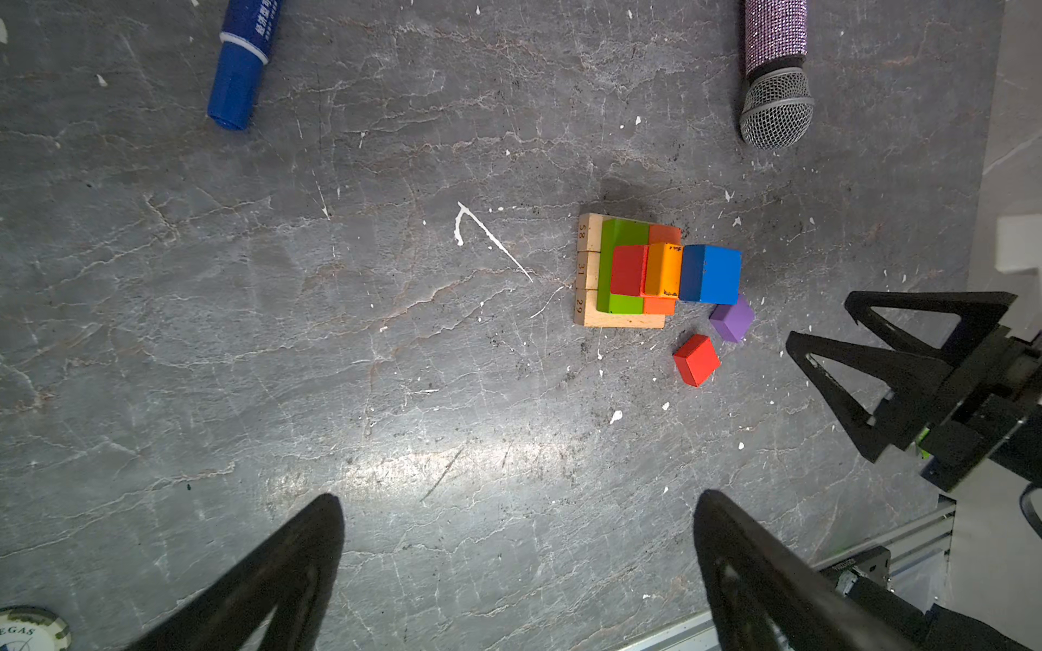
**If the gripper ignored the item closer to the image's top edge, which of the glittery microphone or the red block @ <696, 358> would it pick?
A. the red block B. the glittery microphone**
A.

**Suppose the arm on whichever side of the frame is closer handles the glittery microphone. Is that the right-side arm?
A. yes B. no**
A.

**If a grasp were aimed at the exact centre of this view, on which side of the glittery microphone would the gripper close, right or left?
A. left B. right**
A.

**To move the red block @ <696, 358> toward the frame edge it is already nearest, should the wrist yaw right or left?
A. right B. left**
B.

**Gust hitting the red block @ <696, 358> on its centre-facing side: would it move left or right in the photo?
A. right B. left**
A.

